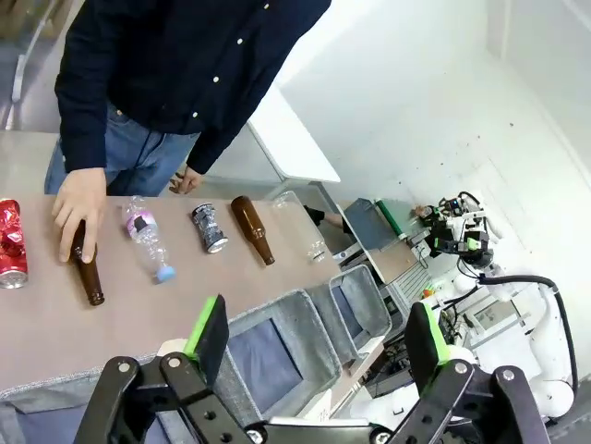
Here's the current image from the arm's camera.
Operator: is the tan laminate tabletop at pixel (x=55, y=325) nearer to camera compared to the plain white work table at pixel (x=285, y=147)
Yes or no?
Robot: yes
Operator: what's the real distance the tan laminate tabletop at pixel (x=55, y=325) to the point at (x=15, y=283)
Answer in m. A rough figure will do.
Robot: 0.09
Operator: Which is farther from the spot the photo was taken from, the point at (x=448, y=140) or the point at (x=364, y=283)?
Robot: point at (x=448, y=140)
Operator: Estimate the distance from the camera to the point at (x=344, y=78). Answer in m. A rough figure will do.
Robot: 2.40
Operator: Find the distance between the point at (x=15, y=283) and the camera. Answer in m. A rough figure will do.
Robot: 0.35
Operator: Estimate how far from the lens the point at (x=266, y=275) is. Answer in m. A rough figure will do.
Robot: 0.83
Operator: how far away is the point at (x=146, y=130) from the camera in this shot
Answer in m. A rough figure will do.
Robot: 0.69
Operator: Can you measure the point at (x=146, y=130) to the plain white work table at pixel (x=285, y=147), in m? A rough figure will do.
Robot: 0.82
